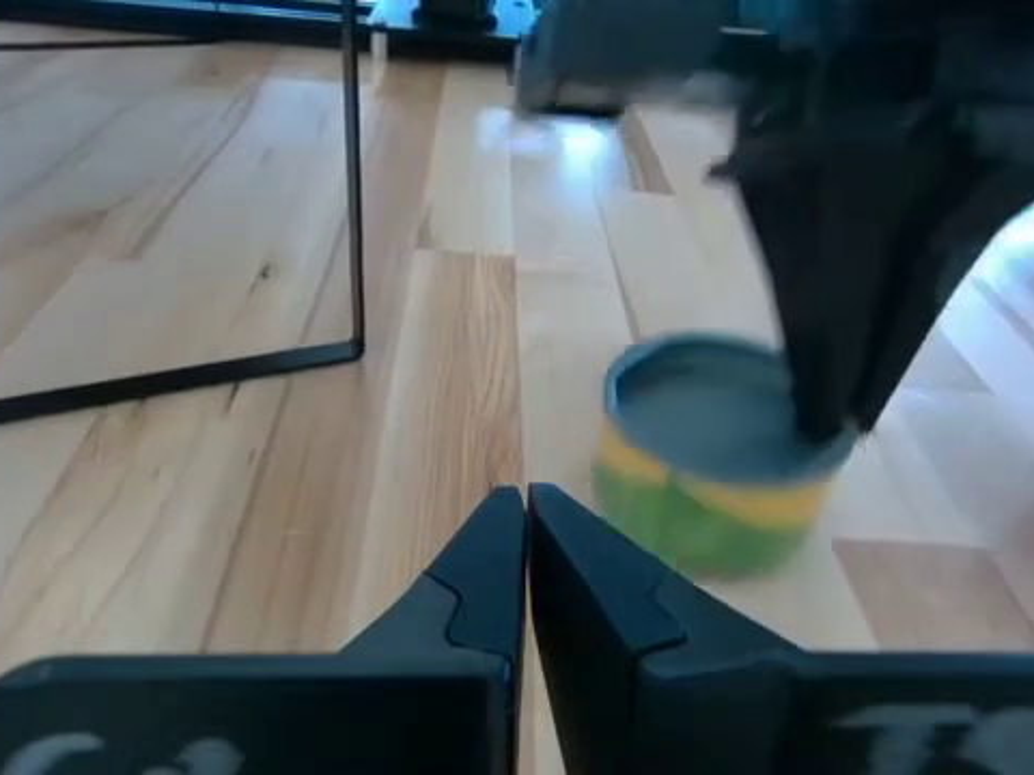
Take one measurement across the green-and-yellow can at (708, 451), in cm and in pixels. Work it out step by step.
True span: about 6.3 cm
Endpoints: (606, 400), (822, 508)
Apparent span = sqrt((822 - 606)^2 + (508 - 400)^2) = 241 px
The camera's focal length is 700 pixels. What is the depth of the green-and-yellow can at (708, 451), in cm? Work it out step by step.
Depth = focal length * true span / apparent span = 700 * 6.3 / 241 = 18.3 cm
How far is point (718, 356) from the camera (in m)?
0.203
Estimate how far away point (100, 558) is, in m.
0.175
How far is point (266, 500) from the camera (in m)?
0.193
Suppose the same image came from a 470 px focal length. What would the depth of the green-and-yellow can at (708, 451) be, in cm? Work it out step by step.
Depth = focal length * true span / apparent span = 470 * 6.3 / 241 = 12.3 cm
